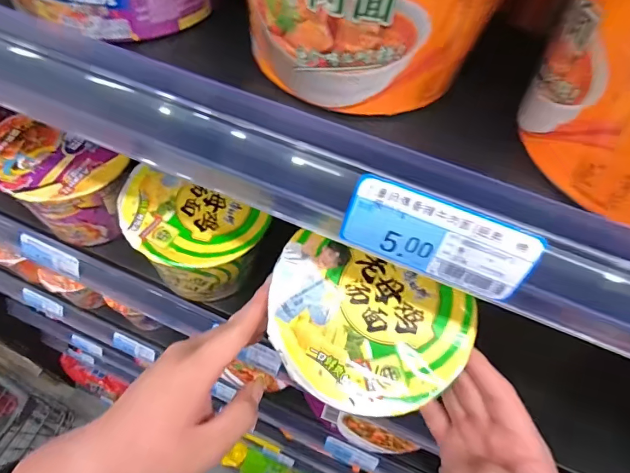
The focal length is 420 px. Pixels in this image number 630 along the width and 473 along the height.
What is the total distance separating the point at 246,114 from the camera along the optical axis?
20.1 centimetres

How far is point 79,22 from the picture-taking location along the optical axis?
7.54 inches

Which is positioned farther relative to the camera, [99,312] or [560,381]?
[99,312]

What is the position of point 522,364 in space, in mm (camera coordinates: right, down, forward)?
(243, 151, 527)

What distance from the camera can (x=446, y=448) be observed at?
13.64 inches

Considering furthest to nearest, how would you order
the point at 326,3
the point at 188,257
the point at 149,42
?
1. the point at 188,257
2. the point at 149,42
3. the point at 326,3

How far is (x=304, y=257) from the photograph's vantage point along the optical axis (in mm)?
293

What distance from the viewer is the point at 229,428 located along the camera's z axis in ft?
0.90

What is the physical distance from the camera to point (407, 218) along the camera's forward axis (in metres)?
0.19

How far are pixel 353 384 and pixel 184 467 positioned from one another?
0.384 feet

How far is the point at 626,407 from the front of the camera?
45.8 cm

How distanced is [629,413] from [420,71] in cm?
45.6

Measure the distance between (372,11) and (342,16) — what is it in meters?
0.01

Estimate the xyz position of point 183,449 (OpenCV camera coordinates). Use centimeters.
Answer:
(-8.2, 13.2, 25.7)

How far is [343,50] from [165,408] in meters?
0.23

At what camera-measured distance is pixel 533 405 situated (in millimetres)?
512

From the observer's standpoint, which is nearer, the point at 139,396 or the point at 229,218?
the point at 139,396

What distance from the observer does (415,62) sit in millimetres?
175

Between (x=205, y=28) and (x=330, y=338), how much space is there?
20.0 centimetres

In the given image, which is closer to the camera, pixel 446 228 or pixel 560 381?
pixel 446 228

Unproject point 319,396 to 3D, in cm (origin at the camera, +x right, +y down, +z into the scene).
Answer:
(0.2, 10.2, 27.2)

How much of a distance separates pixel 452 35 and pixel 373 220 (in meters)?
0.08

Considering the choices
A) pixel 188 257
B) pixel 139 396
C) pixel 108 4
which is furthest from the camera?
pixel 188 257
